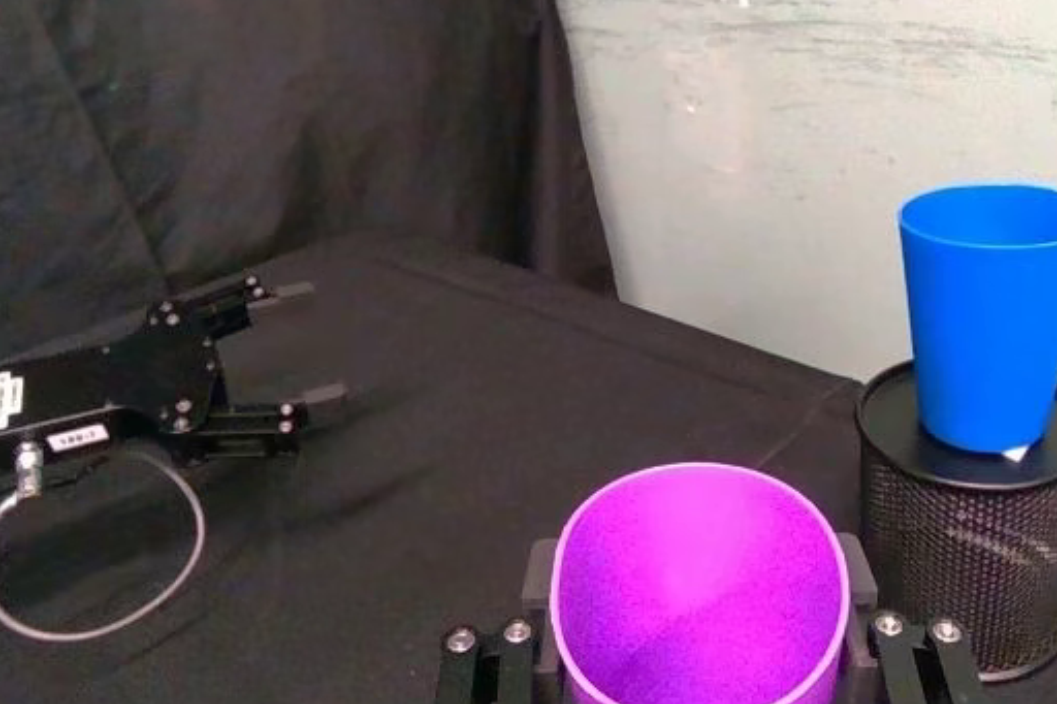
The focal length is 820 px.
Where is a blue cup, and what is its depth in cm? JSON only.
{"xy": [998, 254], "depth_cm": 24.6}
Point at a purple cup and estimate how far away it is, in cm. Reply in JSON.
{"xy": [700, 579], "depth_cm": 16.7}
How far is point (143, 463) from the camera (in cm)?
51.5
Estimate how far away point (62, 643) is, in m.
0.39
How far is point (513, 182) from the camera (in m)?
0.99
